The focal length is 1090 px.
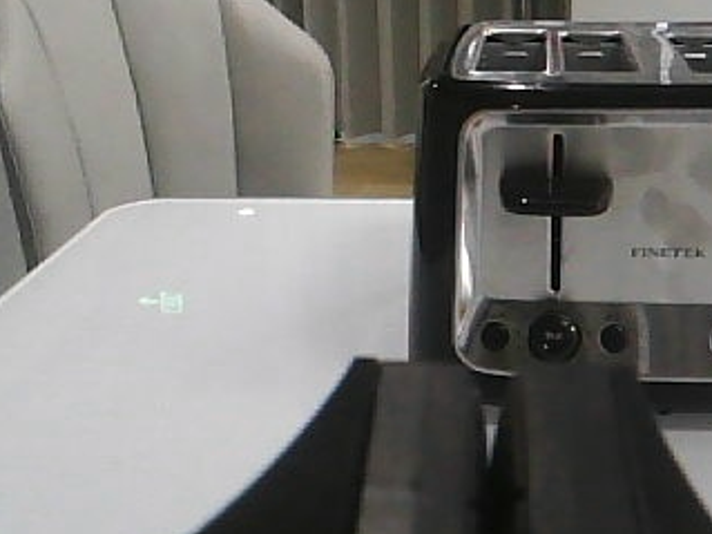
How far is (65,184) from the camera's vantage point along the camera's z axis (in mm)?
1537

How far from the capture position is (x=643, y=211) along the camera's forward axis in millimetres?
521

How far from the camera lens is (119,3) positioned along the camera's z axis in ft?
5.301

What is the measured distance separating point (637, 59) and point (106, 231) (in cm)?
47.0

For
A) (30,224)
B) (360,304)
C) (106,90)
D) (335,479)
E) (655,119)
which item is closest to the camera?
(335,479)

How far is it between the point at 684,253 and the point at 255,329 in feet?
0.933

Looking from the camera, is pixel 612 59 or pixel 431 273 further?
pixel 612 59

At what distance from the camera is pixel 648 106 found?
504 millimetres

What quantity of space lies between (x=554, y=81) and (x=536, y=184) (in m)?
0.051

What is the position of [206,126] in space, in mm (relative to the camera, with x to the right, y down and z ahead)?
(-223, -213, 1682)

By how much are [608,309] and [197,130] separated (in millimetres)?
1215

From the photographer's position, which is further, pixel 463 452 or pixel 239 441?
pixel 239 441

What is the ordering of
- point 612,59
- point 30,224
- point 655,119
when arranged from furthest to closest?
point 30,224 > point 612,59 > point 655,119

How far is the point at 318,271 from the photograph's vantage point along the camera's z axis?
0.789 m

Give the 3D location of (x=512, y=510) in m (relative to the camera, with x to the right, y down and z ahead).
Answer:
(0.012, 0.019, 0.088)

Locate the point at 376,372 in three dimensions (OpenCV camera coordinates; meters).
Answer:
(0.002, 0.011, 0.112)

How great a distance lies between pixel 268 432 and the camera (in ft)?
1.883

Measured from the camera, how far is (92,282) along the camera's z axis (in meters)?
0.788

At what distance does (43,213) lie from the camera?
1496 millimetres

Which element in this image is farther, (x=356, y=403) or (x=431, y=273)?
(x=431, y=273)

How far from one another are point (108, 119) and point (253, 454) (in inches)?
44.86

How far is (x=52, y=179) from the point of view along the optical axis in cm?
151.4

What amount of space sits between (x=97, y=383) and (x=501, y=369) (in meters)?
0.231
